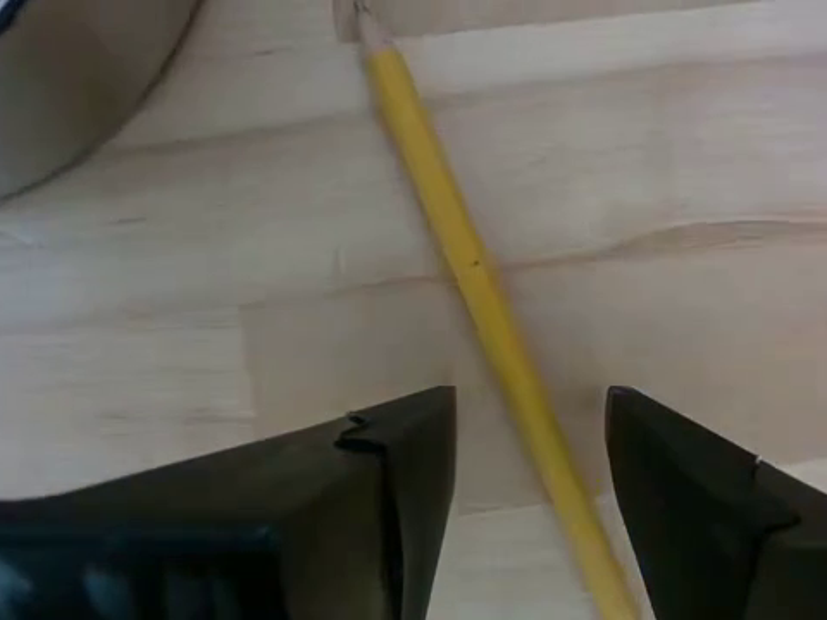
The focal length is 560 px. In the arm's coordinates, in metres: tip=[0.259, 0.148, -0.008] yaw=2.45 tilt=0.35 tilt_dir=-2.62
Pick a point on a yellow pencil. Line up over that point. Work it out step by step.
Yellow pencil: pixel (391, 78)
Where the gripper would land: (514, 412)
Gap right in the image ~ -0.024 m
Gap up in the image ~ 0.063 m
Image right, in the arm's axes = (cos(yaw), sin(yaw)) = (cos(2.45), sin(2.45)) = (-0.770, 0.638)
Image up, in the arm's axes = (-sin(yaw), cos(yaw)) = (-0.638, -0.770)
Move = gap right * image right + gap up * image up = -0.024 * (-0.770, 0.638) + 0.063 * (-0.638, -0.770) = (-0.022, -0.064) m
New position = tip + move = (0.259, 0.148) + (-0.022, -0.064) = (0.237, 0.084) m
Length of the move = sqrt((-0.022)**2 + (-0.064)**2) = 0.068 m
Lined up before the move (within 0.02 m)? 0.068 >= 0.02, so no
